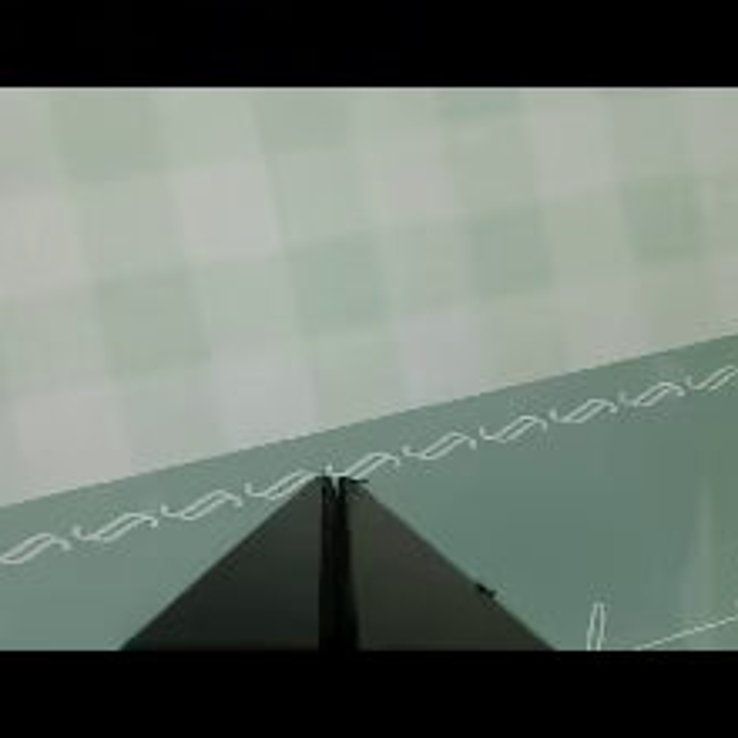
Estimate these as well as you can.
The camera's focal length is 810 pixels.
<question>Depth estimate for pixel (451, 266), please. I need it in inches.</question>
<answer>14.0</answer>
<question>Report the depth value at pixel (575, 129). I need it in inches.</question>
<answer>14.5</answer>
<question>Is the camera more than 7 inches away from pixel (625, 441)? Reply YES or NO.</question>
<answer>YES</answer>
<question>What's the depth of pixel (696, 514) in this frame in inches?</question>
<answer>15.0</answer>
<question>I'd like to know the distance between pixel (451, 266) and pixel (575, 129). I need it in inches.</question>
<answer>3.4</answer>
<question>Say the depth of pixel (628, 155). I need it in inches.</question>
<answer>14.8</answer>
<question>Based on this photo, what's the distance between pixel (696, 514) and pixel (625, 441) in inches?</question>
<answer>2.0</answer>
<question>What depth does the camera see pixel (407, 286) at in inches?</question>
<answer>13.8</answer>
